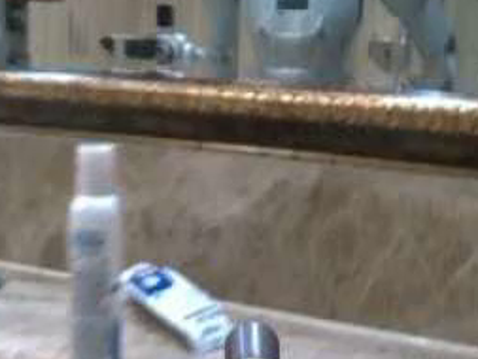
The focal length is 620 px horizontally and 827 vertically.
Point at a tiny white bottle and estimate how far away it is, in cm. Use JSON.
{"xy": [93, 233], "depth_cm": 45.0}
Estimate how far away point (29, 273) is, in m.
0.73
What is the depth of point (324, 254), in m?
0.63
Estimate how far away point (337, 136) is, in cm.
61.3
